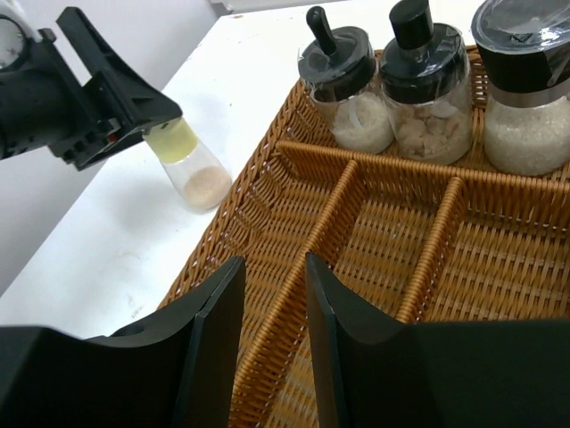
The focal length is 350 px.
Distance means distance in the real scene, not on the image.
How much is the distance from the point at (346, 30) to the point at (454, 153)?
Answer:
138 mm
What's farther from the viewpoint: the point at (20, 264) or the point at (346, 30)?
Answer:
the point at (20, 264)
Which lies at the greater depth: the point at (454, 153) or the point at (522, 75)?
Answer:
the point at (454, 153)
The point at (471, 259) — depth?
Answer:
265 mm
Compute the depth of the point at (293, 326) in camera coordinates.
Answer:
275 mm
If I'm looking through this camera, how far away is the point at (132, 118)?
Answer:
283 mm
